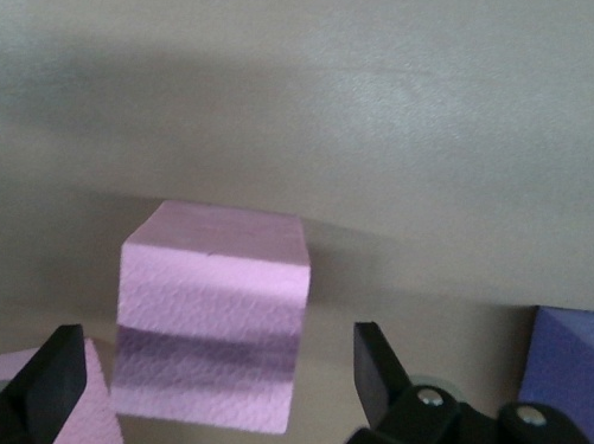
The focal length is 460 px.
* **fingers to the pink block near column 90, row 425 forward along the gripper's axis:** 3 cm
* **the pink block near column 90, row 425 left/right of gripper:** left
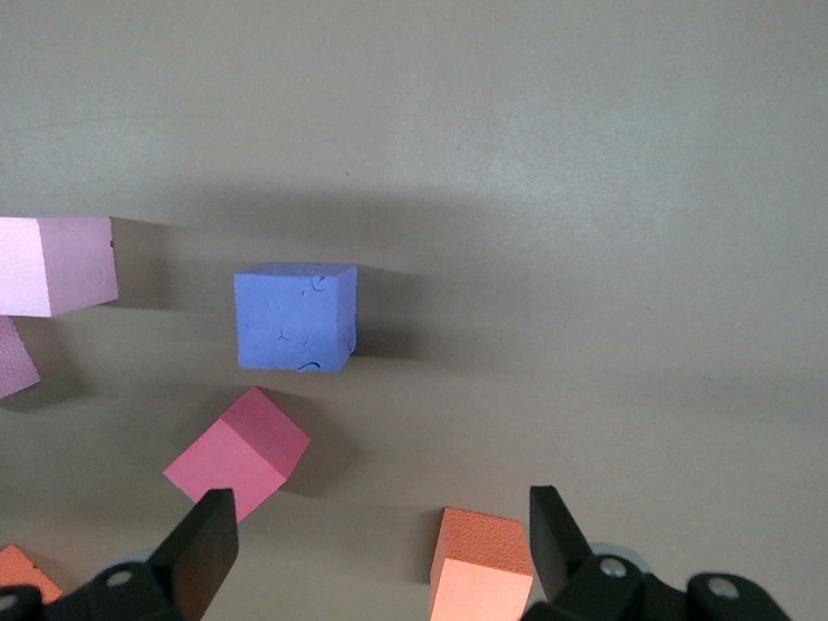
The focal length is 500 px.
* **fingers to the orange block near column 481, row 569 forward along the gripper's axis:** 15 cm
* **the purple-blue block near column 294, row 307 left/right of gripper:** left
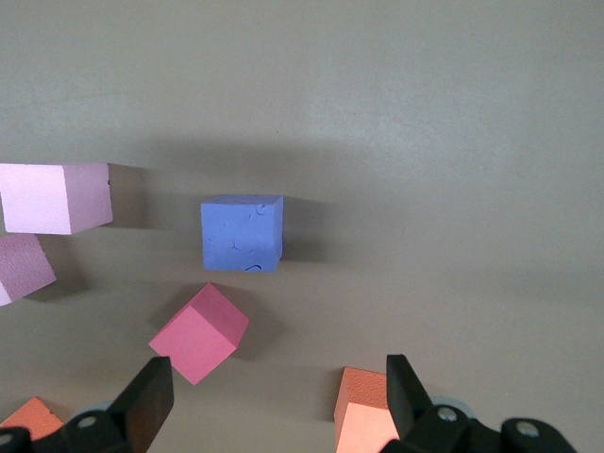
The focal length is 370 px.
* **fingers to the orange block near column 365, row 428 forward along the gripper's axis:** 16 cm
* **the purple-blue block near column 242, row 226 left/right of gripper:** left
